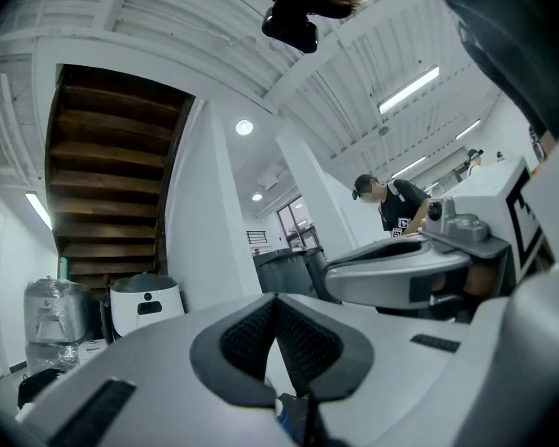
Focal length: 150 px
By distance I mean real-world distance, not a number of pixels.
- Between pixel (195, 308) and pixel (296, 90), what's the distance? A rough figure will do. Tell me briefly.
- Looks like 8 feet.
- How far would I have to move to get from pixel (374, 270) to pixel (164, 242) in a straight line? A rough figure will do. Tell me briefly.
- Approximately 8 feet.
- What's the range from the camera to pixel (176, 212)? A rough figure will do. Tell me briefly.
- Roughly 4 feet from the viewpoint.
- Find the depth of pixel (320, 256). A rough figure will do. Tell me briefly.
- Approximately 5 feet.
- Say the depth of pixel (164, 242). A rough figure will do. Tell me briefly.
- Depth: 6 feet.
